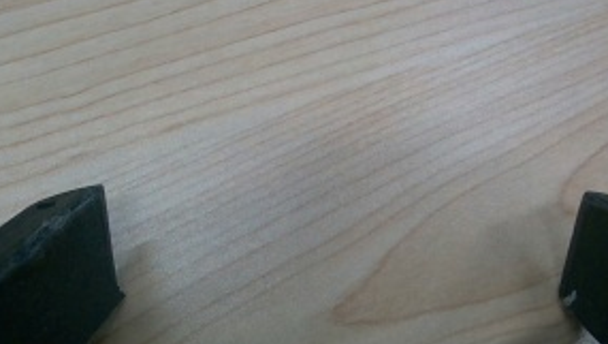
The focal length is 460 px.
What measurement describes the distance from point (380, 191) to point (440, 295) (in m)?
0.026

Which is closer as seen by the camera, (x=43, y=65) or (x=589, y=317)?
(x=589, y=317)

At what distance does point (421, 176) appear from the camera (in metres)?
0.108

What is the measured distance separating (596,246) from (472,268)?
0.026m

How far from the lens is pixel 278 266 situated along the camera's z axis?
0.320ft

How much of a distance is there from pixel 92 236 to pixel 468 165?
0.082 metres

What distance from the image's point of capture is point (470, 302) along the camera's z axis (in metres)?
0.095

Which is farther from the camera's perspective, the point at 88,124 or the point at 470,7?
the point at 470,7

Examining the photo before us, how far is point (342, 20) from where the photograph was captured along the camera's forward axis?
13.0cm

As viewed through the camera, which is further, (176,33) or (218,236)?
(176,33)

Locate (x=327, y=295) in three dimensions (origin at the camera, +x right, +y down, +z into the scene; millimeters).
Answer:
(5, 26, 95)

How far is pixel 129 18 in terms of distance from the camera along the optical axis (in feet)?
0.420

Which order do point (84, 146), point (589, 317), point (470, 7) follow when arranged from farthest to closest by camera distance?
point (470, 7) > point (84, 146) > point (589, 317)

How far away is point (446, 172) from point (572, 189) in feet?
0.096

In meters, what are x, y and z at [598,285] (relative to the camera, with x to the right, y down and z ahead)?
(0.050, 0.019, 0.078)

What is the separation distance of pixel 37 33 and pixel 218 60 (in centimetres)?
5.1

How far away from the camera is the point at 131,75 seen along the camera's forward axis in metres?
0.119

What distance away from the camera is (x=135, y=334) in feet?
0.296

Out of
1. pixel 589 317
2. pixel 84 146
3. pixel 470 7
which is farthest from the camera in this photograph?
pixel 470 7

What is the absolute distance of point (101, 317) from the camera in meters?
0.088

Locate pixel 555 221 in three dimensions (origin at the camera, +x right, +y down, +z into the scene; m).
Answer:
(0.056, 0.011, 0.104)

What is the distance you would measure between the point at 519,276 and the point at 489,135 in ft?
0.114

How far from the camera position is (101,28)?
126 mm
